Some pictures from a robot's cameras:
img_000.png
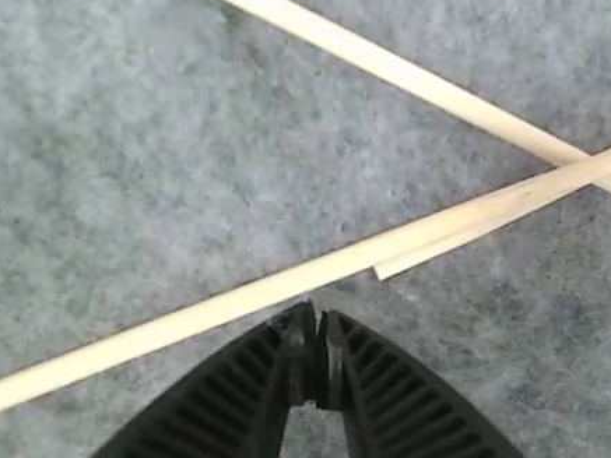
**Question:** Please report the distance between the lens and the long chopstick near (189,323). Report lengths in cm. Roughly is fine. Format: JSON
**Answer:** {"result_cm": 14}

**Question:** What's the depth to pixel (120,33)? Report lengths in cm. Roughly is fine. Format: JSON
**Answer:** {"result_cm": 13}

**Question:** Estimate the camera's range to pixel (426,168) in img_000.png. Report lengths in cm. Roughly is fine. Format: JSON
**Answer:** {"result_cm": 15}

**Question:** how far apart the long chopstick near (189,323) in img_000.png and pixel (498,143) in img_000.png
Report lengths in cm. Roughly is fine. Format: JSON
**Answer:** {"result_cm": 8}

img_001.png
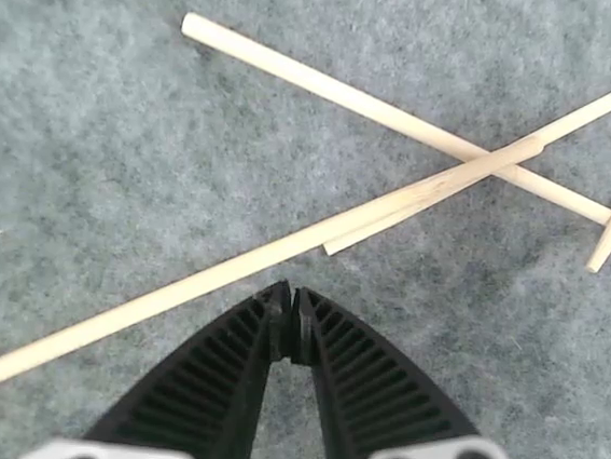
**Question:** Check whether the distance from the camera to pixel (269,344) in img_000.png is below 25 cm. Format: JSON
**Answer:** {"result": true}

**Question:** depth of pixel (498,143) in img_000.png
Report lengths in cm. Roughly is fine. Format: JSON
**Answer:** {"result_cm": 15}

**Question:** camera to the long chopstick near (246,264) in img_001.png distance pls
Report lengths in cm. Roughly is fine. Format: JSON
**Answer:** {"result_cm": 14}

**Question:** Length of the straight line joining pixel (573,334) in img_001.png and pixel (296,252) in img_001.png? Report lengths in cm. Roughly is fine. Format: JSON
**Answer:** {"result_cm": 10}

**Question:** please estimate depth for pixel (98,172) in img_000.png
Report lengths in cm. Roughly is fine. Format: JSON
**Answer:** {"result_cm": 13}

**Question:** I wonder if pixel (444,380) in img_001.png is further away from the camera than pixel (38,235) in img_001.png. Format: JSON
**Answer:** {"result": true}

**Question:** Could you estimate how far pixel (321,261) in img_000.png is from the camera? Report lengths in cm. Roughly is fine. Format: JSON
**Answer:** {"result_cm": 14}

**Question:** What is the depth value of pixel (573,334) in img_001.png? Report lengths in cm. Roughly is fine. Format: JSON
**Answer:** {"result_cm": 16}

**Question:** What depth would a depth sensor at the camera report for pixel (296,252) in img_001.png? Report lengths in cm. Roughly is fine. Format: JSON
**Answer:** {"result_cm": 14}

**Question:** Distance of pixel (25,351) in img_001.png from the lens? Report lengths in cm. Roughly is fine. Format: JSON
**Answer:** {"result_cm": 13}

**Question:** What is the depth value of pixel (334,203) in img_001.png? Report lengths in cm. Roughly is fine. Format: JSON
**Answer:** {"result_cm": 14}

